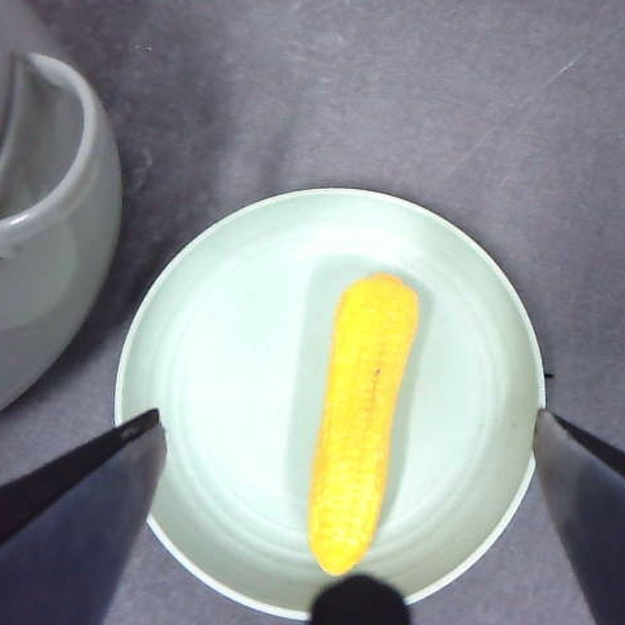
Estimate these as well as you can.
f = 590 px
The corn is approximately 32 mm in width.
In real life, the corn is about 136 mm long.
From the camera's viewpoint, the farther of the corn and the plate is the plate.
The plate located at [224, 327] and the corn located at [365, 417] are 94 mm apart.
